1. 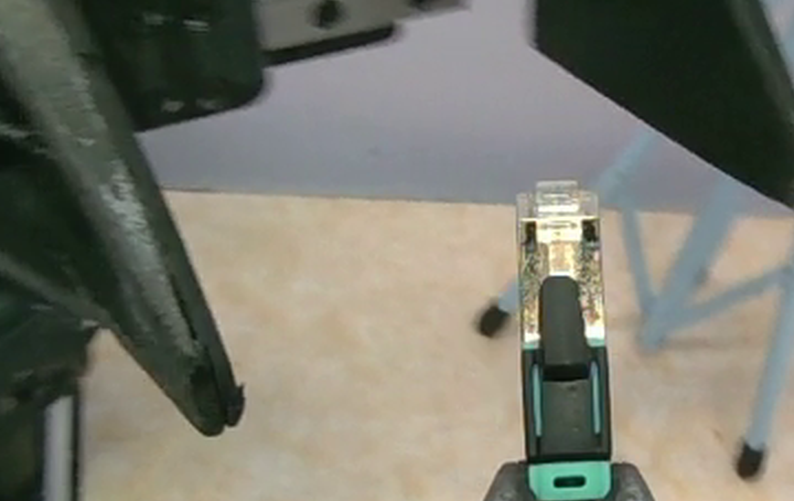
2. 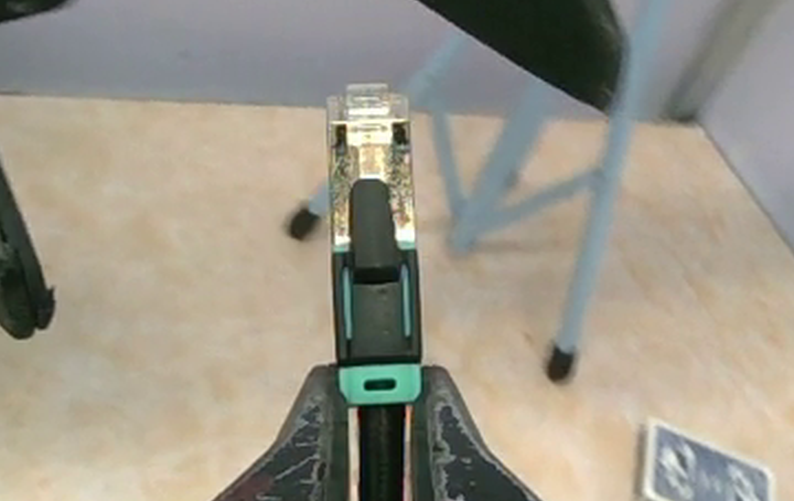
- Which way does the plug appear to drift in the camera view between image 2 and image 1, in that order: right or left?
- Right.
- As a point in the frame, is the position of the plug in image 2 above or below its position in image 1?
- Above.
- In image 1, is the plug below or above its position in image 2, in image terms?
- Below.
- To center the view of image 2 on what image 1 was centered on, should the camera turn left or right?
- Left.
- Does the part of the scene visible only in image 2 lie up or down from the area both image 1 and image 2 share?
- Down.
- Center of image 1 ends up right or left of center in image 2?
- Left.
